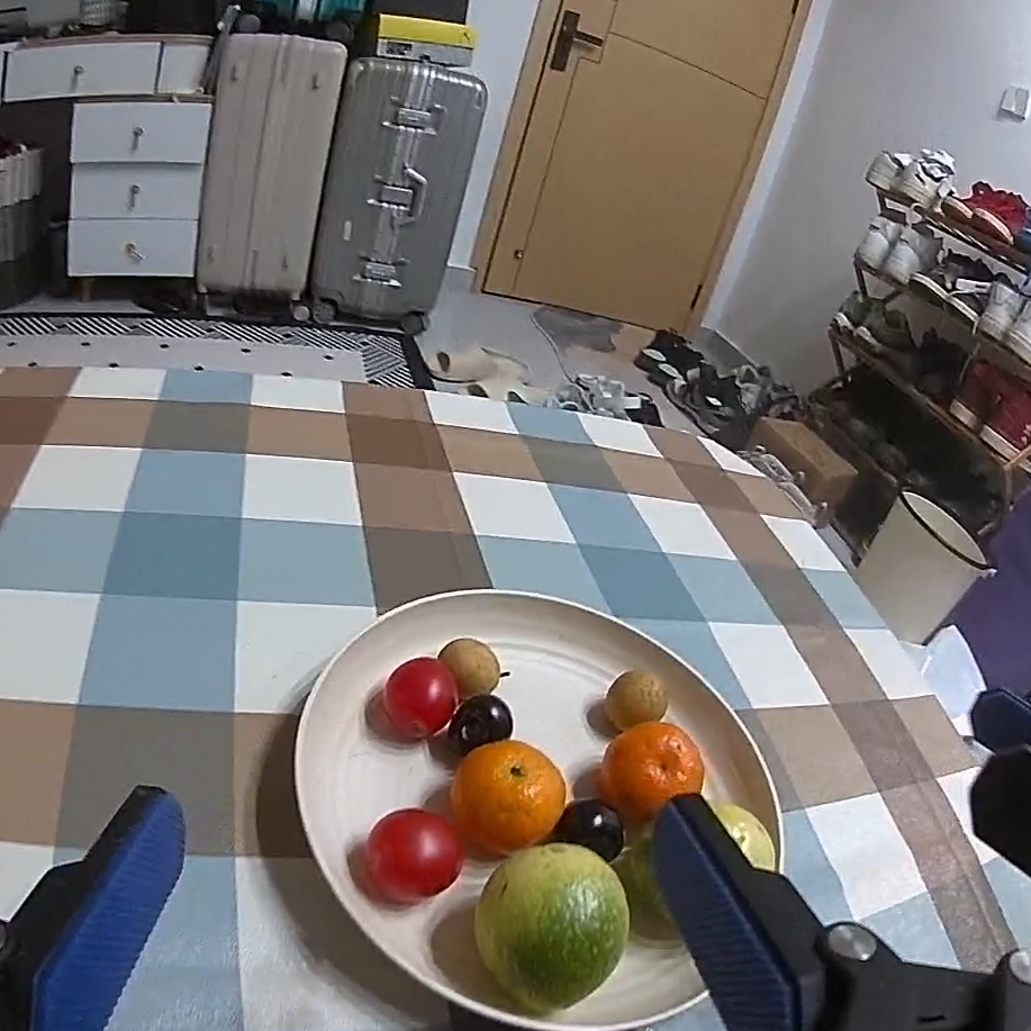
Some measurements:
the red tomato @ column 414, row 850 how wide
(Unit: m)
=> 0.035 m.
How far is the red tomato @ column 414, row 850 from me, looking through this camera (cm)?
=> 24.3 cm.
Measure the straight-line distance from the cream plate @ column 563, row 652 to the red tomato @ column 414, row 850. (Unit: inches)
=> 6.5 in.
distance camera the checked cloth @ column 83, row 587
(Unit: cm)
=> 34.4 cm.
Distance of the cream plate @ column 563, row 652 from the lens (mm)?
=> 371 mm.
